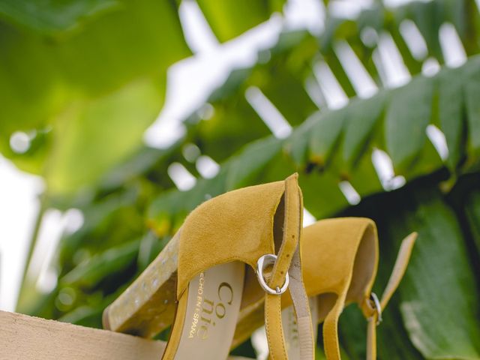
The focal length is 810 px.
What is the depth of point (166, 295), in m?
0.482
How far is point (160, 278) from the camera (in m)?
0.470
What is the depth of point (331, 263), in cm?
53.6
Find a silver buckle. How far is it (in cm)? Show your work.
Position in the image: (261, 279)
Edge pixels: (261, 256), (278, 294)
Span in the image = √((278 - 261)² + (294 - 256)²) = 42 px
True span ≈ 2.2 cm
Distance from the camera = focal length · true span / span in the image = 810 · 2.2 / 42 = 42.4 cm
